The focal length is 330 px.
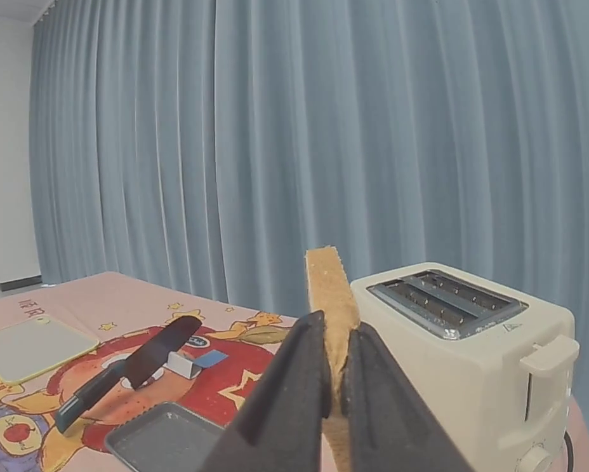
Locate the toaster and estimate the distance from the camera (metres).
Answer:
(478, 369), 0.199 metres

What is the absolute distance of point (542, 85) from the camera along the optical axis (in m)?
0.681

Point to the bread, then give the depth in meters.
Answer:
(332, 304), 0.102 meters

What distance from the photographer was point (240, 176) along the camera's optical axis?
131.7cm

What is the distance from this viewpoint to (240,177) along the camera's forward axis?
1.317m

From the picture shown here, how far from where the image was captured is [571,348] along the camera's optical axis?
18.3 cm

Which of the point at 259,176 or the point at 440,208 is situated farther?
the point at 259,176

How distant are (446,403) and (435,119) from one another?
85.5 cm

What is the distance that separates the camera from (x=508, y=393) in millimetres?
197

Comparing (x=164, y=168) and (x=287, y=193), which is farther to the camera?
(x=164, y=168)

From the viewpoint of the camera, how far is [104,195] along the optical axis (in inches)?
79.79

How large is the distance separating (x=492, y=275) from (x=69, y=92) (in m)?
2.977

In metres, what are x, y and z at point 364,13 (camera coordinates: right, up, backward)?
(0.220, 0.722, -0.899)

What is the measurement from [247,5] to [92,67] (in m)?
1.445

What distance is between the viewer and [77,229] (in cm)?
240.2

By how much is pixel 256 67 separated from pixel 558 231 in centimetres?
117.1

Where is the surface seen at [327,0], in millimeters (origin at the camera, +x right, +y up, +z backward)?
(99, 821, -965)

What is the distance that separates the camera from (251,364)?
1.713 feet

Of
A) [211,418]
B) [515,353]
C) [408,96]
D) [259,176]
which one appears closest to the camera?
[515,353]
